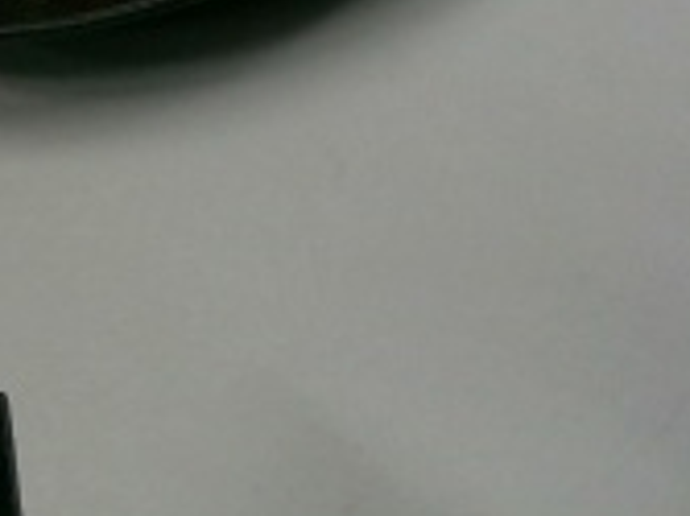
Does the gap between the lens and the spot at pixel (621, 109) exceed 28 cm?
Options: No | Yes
No
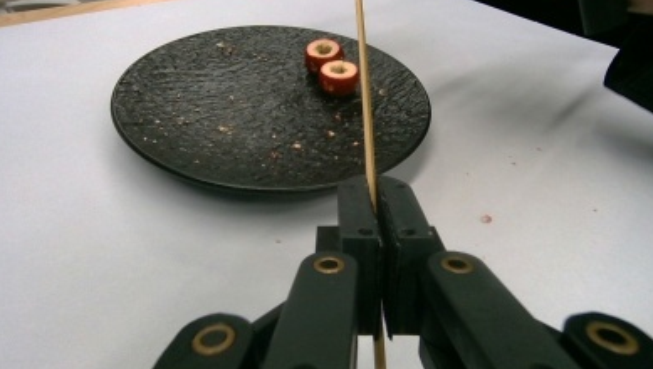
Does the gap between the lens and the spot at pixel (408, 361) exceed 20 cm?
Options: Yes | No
No
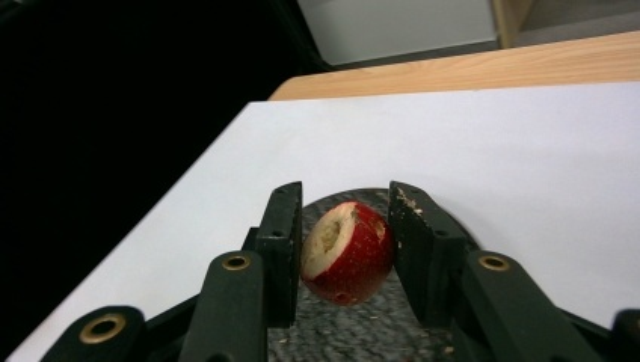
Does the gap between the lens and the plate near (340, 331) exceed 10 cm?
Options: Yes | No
Yes
